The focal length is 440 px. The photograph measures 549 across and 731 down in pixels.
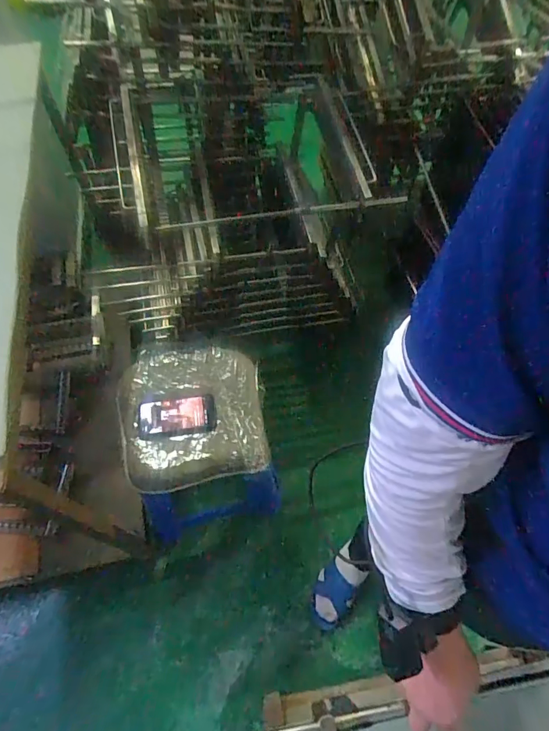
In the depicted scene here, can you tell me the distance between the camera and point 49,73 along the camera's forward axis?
3.847 feet

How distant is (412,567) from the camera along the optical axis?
0.369 metres

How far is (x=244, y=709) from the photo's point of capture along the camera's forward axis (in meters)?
1.053

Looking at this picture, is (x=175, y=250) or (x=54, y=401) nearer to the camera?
(x=175, y=250)

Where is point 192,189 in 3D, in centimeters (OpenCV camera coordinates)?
(-23.2, -50.0, 124.5)

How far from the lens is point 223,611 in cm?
114.0

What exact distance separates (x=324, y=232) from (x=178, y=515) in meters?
0.837

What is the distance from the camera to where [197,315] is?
4.147ft

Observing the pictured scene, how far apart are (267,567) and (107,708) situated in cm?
48.1

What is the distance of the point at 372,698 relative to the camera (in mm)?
900

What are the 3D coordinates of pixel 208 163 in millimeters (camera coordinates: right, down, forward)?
(-220, -675, 1462)

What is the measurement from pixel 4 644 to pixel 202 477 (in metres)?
0.719

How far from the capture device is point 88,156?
1365 millimetres

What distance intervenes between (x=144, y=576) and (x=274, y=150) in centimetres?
127.6

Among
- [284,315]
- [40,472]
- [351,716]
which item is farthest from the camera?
[284,315]

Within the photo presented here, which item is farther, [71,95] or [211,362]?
[71,95]

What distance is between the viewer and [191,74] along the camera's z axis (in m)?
1.350

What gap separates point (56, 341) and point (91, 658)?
2.994ft

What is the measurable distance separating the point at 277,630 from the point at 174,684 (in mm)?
276

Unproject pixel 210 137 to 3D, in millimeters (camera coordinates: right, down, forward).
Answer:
(-217, -772, 1481)

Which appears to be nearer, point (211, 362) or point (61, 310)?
point (211, 362)

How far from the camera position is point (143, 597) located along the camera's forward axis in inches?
44.55

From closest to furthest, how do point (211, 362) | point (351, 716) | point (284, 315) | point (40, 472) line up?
1. point (351, 716)
2. point (211, 362)
3. point (40, 472)
4. point (284, 315)
